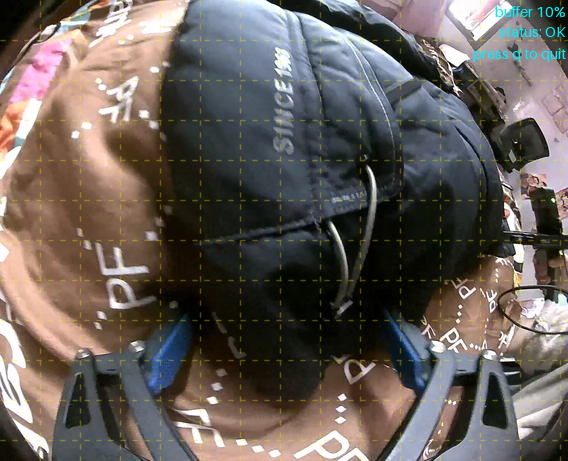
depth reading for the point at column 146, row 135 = 0.07 m
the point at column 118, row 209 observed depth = 0.07 m
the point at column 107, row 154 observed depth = 0.06 m
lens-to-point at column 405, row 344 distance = 0.07 m
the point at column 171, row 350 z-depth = 0.07 m
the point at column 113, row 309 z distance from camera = 0.06 m
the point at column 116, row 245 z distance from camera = 0.07 m
